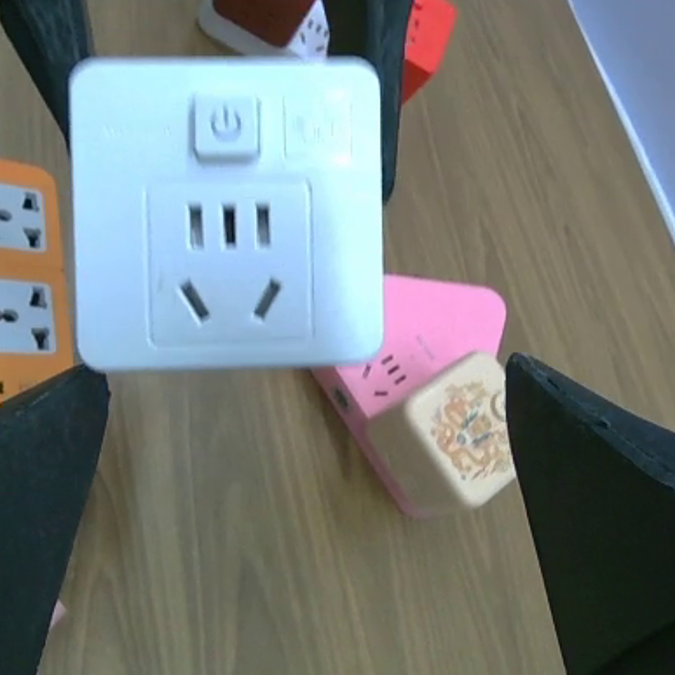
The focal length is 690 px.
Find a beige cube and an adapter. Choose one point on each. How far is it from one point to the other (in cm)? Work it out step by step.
Beige cube: at (442, 443), depth ≈ 29.6 cm
Adapter: at (229, 196), depth ≈ 12.9 cm
Gap in the image plane ≈ 10.8 cm
Depth gap = 29.6 − 12.9 = 16.7 cm
Straight-line distance = √(gap in the image plane² + depth gap²) = √(10.8² + 16.7²) = 19.9 cm
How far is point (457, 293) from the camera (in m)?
0.396
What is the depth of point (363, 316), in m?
0.131
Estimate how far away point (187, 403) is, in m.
0.341
